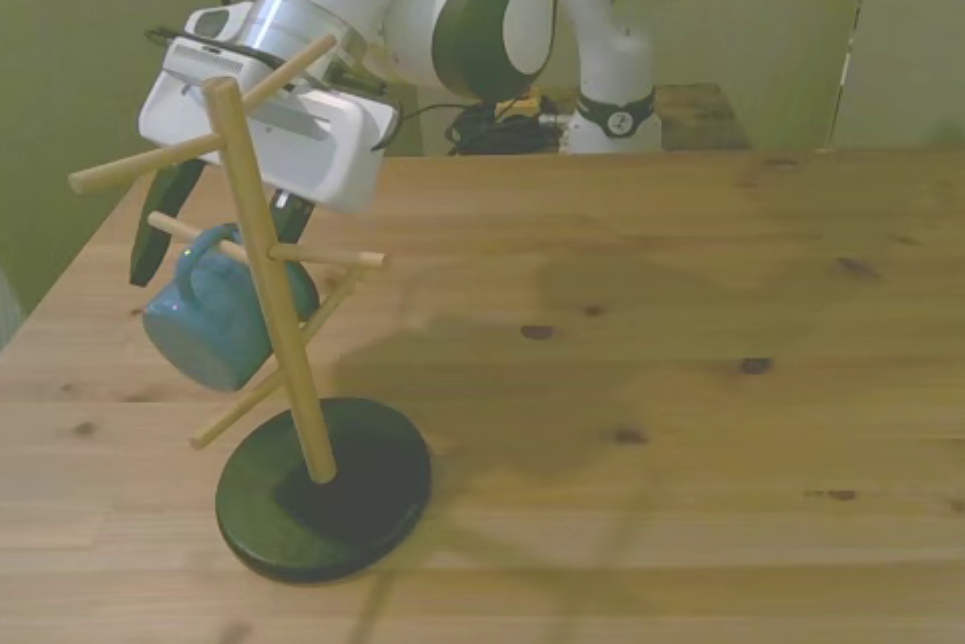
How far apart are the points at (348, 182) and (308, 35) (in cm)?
10.9
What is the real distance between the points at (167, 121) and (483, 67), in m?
0.234
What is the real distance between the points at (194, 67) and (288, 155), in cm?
12.3
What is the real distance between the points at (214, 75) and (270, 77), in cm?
6.4
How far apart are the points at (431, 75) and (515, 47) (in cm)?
7.0
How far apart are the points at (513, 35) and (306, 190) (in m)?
0.197
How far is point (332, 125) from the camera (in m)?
0.527
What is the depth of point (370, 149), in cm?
52.9
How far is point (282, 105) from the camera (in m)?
0.550
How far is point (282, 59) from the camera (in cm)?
54.0
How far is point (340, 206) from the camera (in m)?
0.526
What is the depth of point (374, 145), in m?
0.532
